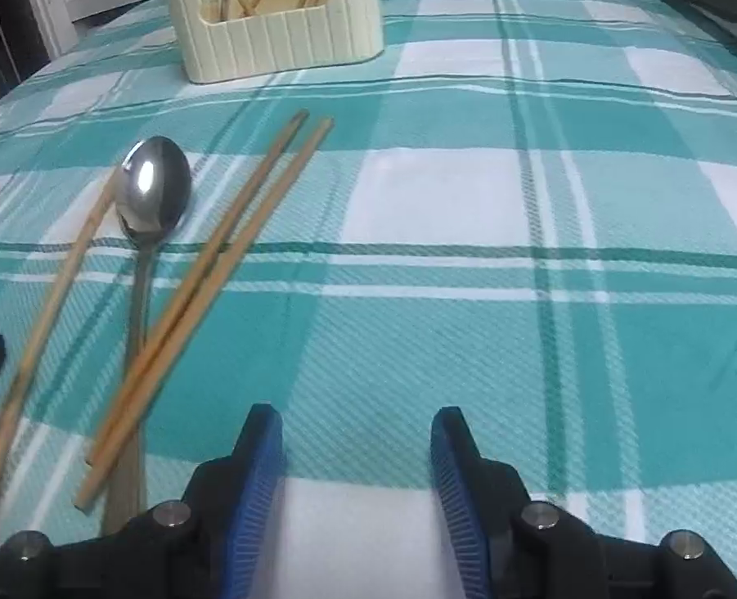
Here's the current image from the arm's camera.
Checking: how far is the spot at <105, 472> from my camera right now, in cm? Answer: Depth: 13.0 cm.
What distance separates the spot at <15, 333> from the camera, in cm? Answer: About 18.0 cm.
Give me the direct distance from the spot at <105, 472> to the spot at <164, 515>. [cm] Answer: About 7.6 cm, straight-line.
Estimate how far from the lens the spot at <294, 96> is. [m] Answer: 0.305 m, roughly.
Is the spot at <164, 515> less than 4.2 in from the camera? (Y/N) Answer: Y.
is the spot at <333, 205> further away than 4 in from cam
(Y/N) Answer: Y.
